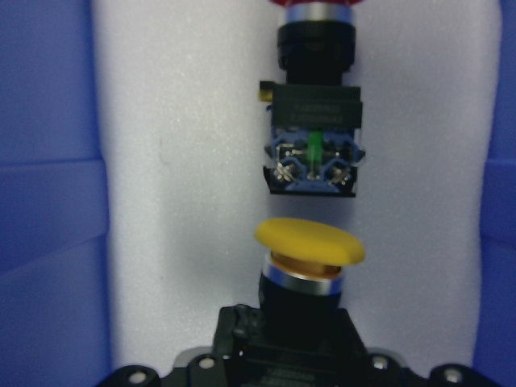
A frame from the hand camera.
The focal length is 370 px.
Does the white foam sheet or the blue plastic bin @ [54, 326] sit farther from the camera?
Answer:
The white foam sheet
